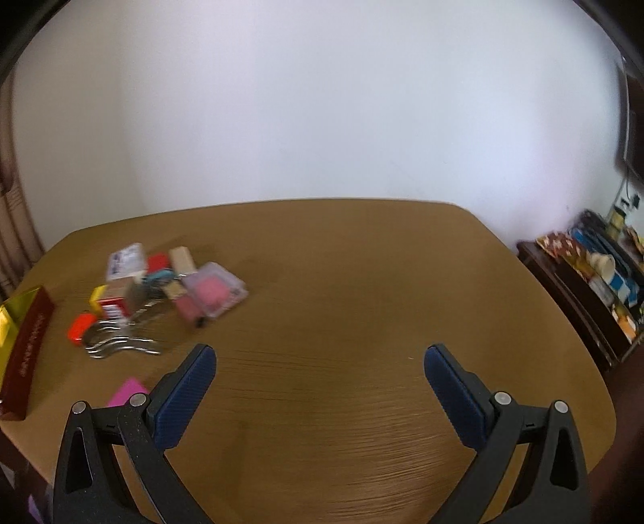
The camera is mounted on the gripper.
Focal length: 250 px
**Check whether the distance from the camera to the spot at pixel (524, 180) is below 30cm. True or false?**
false

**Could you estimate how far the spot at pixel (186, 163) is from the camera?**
42.8cm

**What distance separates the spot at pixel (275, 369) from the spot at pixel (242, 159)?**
40.2cm

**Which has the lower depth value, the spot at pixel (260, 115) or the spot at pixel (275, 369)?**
the spot at pixel (275, 369)

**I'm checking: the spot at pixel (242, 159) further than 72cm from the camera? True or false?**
false

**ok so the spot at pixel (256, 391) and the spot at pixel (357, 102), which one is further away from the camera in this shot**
the spot at pixel (357, 102)

